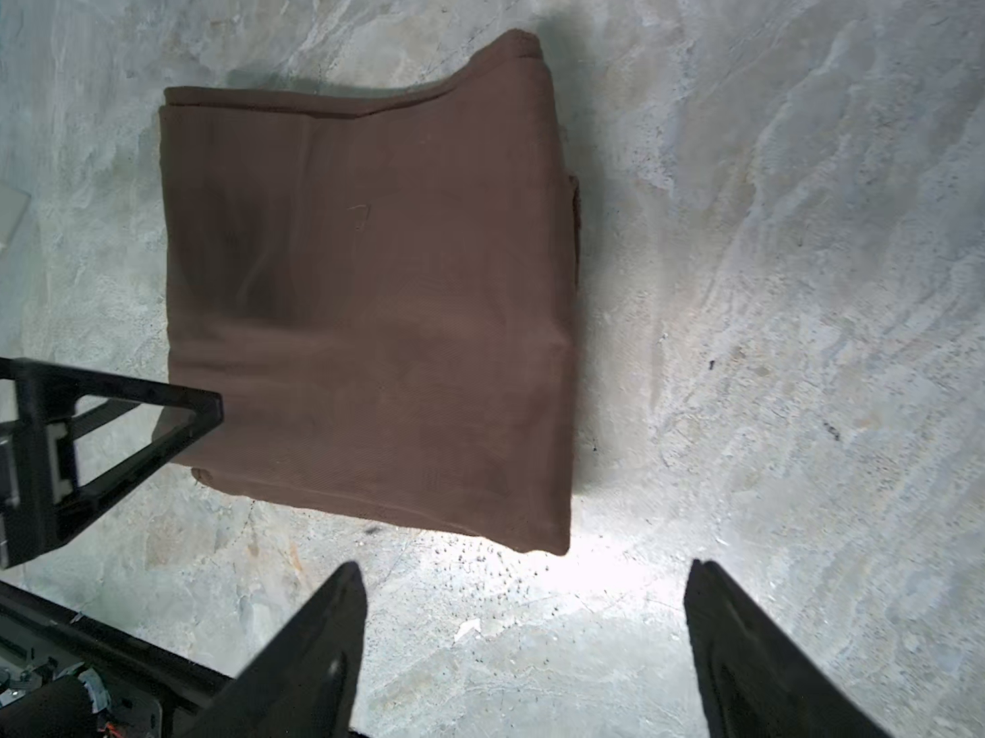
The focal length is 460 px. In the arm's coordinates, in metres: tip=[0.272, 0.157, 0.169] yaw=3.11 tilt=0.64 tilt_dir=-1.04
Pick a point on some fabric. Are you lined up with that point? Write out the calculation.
Fabric: at (373, 251)
Going straight down, the gripper lands at: (629, 446)
Offset right in the image ≈ -0.141 m
Offset up in the image ≈ 0.105 m
Image right, in the arm's axes = (cos(yaw), sin(yaw)) = (cos(3.11), sin(3.11)) = (-1.000, 0.032)
Image up, in the arm's axes = (-sin(yaw), cos(yaw)) = (-0.032, -1.000)
Move = offset right × image right + offset up × image up = -0.141 × (-1.000, 0.032) + 0.105 × (-0.032, -1.000) = (0.138, -0.110) m
New position = tip + move = (0.272, 0.157) + (0.138, -0.110) = (0.410, 0.047) m
Distance to move = √(0.138² + (-0.110)²) = 0.176 m
Lined up (within 0.02 m)? 0.176 ≥ 0.02, so no
